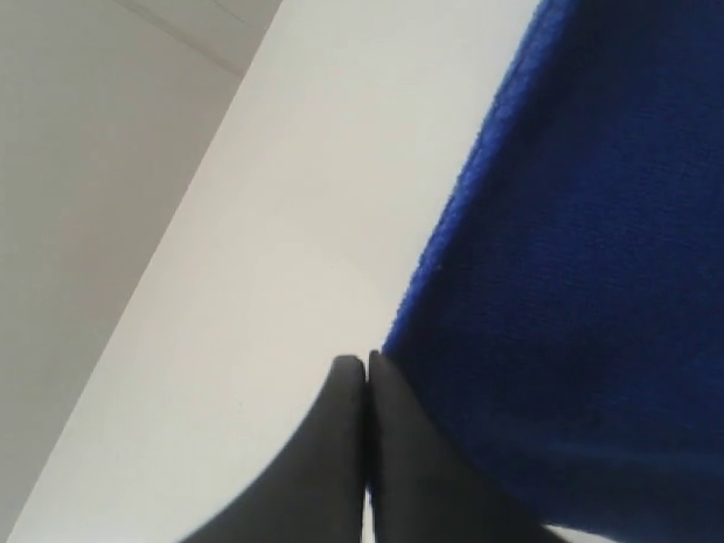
Input: Can you tell how far the point at (319,530) is from the camera in cm?
Output: 6.3 centimetres
Input: Which one is closer up, the point at (432,75) or the point at (317,89)?
Output: the point at (432,75)
Input: Quick one: the point at (271,215) nearer the lens than the point at (13,256)?
Output: yes
Input: Please tell me the depth of the point at (353,470) as seen from the camera. Report lengths in cm.
Output: 7.8 centimetres
Input: Under 70 centimetres from the camera, the point at (19,383)?
Output: yes
Input: Tell me how far it is between the point at (432,75) and the point at (319,530). Report lengths in cm.
Output: 23.3 centimetres
Input: What distance separates the point at (353,470) from the point at (271,215) in cm?
Output: 25.8 centimetres
